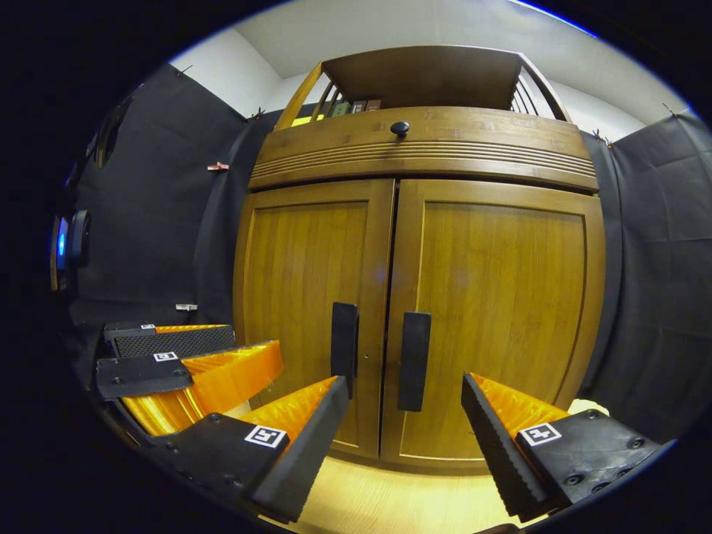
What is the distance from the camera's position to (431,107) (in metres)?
0.288

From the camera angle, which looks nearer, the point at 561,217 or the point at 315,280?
the point at 561,217

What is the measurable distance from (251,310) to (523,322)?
0.394 m

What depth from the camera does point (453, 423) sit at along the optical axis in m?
0.241

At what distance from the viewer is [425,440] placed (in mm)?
255

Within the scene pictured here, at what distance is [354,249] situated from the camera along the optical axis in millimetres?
307

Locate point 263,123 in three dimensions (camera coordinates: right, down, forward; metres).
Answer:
(-0.541, -0.854, 0.986)

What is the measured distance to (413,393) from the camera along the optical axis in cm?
23.6

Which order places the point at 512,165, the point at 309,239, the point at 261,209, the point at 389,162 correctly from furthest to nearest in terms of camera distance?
the point at 261,209 → the point at 309,239 → the point at 389,162 → the point at 512,165

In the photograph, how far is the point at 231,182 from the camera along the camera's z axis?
0.956 meters

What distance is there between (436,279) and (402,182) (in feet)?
0.488

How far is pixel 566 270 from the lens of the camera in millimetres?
198

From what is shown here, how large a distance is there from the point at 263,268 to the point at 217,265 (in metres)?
0.742

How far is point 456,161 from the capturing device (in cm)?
26.1

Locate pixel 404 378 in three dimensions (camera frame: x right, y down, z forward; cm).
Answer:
(5.1, 14.6, 24.1)

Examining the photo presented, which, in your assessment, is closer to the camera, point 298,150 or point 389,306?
point 389,306

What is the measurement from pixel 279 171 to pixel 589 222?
47.6cm

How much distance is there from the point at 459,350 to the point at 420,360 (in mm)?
53

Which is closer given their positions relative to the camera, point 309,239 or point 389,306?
point 389,306

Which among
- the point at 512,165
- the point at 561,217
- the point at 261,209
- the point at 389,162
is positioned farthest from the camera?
the point at 261,209

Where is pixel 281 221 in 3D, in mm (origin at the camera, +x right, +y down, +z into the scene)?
(-119, -80, 356)

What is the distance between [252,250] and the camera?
370mm

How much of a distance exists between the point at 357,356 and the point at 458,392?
0.145 meters
